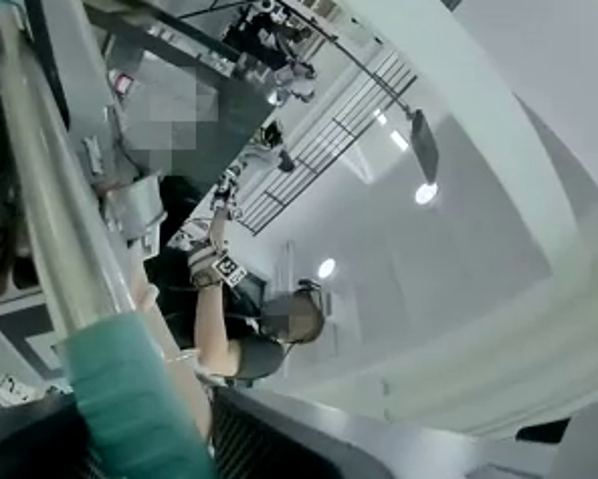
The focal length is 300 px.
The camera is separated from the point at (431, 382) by 85in.
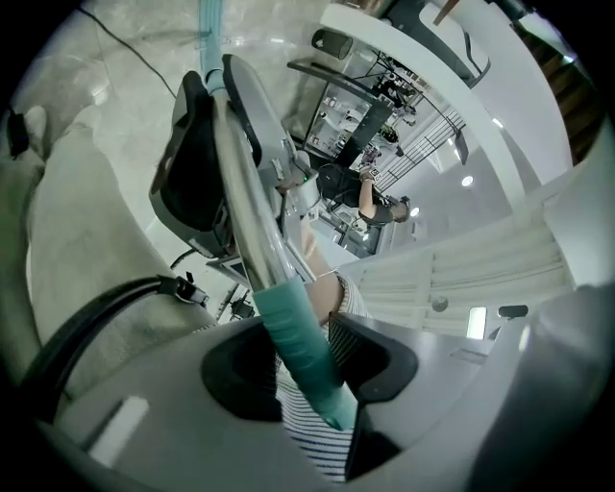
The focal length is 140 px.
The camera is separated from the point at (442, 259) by 71in.
